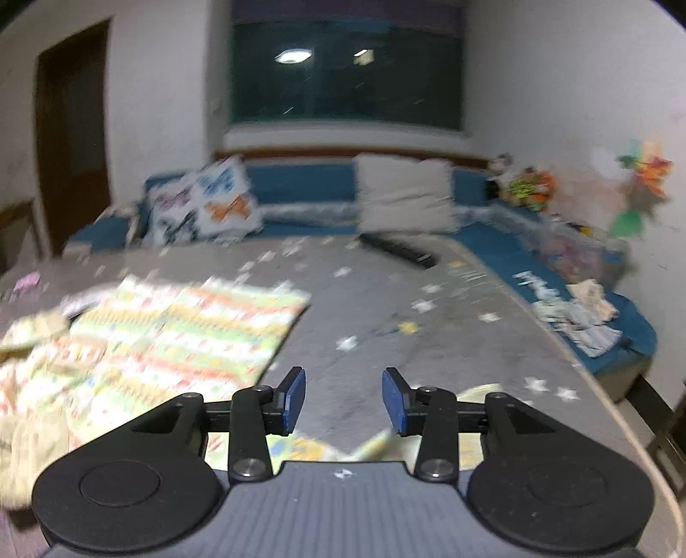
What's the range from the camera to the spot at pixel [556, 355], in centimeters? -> 31.5 cm
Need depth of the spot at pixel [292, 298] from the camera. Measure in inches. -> 15.9 in
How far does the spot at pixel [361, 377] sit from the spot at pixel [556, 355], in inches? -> 9.4 in
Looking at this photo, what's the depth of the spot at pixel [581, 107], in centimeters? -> 111.2 cm
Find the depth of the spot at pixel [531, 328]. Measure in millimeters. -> 365 mm
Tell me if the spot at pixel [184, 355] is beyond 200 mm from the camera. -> yes
